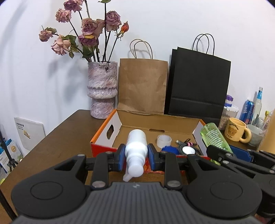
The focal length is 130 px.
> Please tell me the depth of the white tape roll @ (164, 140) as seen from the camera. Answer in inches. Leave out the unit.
15.7
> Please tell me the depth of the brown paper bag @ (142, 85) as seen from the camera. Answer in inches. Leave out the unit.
20.6
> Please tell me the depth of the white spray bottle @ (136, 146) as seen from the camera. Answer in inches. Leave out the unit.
5.3
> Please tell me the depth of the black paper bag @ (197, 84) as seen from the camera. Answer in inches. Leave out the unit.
18.0
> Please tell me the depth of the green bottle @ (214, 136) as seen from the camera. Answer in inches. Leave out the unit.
6.6
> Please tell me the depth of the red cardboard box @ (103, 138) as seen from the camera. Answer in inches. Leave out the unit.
12.6
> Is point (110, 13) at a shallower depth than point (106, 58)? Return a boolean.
True
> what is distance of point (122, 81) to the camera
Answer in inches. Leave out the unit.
21.3
